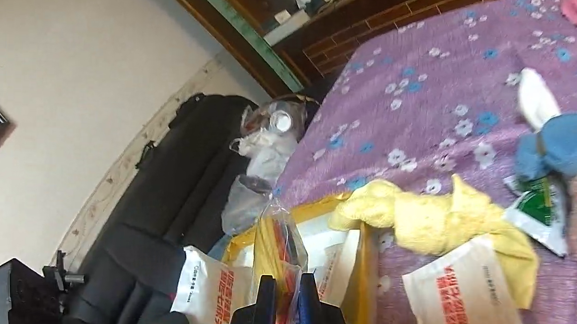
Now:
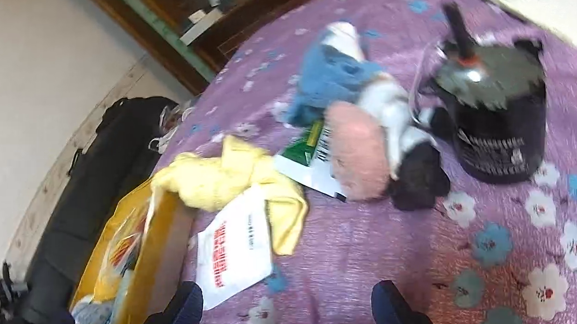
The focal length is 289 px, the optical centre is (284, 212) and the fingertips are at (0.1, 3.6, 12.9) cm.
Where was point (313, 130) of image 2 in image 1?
[543, 189]
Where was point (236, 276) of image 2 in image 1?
out of view
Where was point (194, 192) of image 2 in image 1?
[416, 233]
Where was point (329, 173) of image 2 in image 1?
[559, 233]
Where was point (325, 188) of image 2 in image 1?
[555, 247]
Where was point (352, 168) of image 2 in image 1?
out of view
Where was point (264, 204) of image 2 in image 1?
[496, 256]
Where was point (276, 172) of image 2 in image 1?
[510, 225]
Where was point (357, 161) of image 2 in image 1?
out of view
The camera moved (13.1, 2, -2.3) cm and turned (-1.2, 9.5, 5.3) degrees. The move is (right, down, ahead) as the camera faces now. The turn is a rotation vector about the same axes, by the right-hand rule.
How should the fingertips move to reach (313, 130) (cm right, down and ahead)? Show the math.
Match in image 1: (543, 189)
Lens distortion: too large to triangulate
Depth by eye ≈ 18.7 cm
Right of the camera ≈ 1.9 cm
Down from the camera ≈ -5.5 cm
Offset = (right, down, depth) - fingertips = (1.9, -5.5, 18.7) - (0.1, 3.6, 12.9) = (1.8, -9.1, 5.8) cm
If I closed now, would that point be between the fingertips? no
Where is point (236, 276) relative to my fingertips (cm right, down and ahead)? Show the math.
Match in image 1: out of view, so can't triangulate
Depth by eye ≈ 18.0 cm
Right of the camera ≈ -3.1 cm
Down from the camera ≈ 4.1 cm
Offset = (right, down, depth) - fingertips = (-3.1, 4.1, 18.0) - (0.1, 3.6, 12.9) = (-3.2, 0.5, 5.1) cm
If I closed now, would that point be between the fingertips? no
